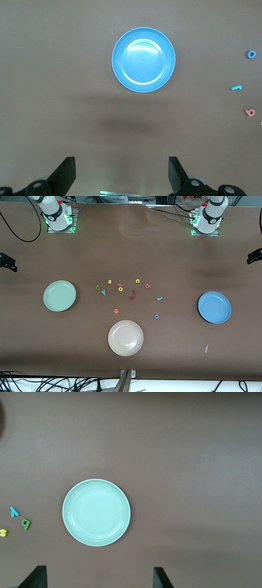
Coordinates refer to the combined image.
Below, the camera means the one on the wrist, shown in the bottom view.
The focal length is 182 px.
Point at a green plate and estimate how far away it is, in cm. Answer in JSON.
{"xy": [96, 511], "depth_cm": 54.6}
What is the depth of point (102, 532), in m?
0.553
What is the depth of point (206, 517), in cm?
53.1
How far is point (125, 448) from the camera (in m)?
0.523
